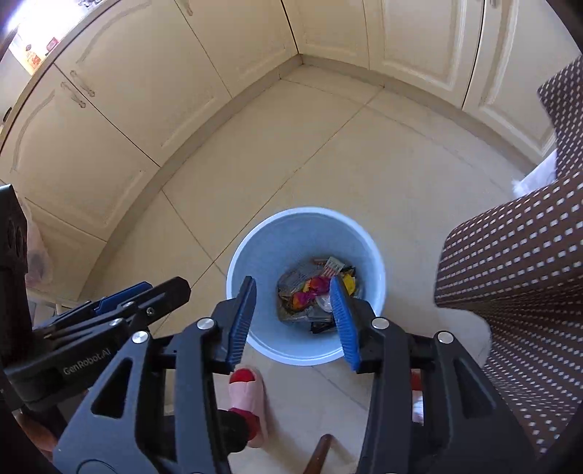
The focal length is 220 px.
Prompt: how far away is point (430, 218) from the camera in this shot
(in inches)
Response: 21.5 inches

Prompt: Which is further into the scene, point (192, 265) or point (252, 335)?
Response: Point (192, 265)

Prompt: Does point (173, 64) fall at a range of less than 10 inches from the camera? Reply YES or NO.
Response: NO

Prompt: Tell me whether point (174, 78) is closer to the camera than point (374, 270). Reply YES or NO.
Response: NO

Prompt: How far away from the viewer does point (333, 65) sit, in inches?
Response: 33.9 inches

